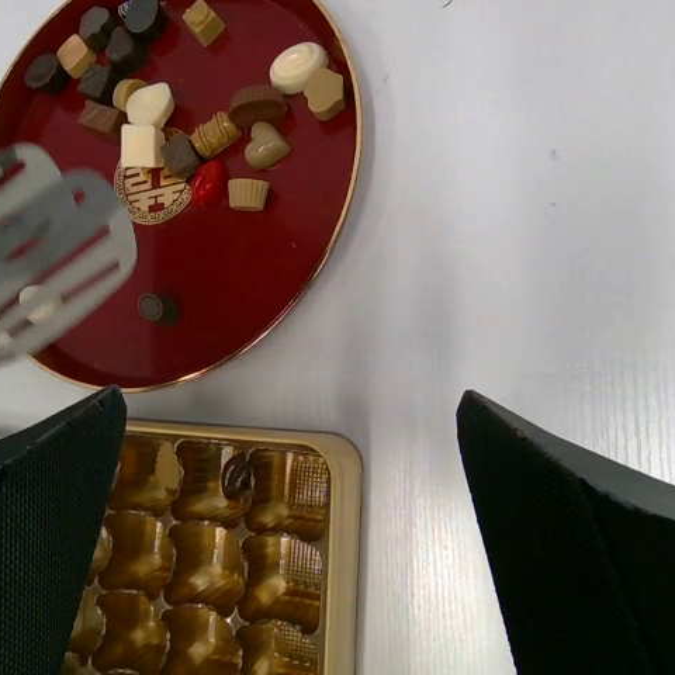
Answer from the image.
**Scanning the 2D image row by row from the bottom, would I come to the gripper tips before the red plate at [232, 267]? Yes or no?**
Yes.

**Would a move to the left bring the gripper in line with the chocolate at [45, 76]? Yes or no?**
Yes.

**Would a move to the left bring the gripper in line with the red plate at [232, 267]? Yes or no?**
Yes.

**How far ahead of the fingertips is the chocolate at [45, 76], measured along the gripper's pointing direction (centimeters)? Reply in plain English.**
The chocolate at [45, 76] lies ahead of the gripper tips, along the gripper axis, by 32.7 centimeters.

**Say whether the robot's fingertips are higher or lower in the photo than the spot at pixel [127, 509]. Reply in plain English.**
The robot's fingertips are higher in the photo.

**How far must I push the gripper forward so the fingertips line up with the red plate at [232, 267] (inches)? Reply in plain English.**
Along where the gripper points, the separation between its tips and the red plate at [232, 267] is 7.0 inches.

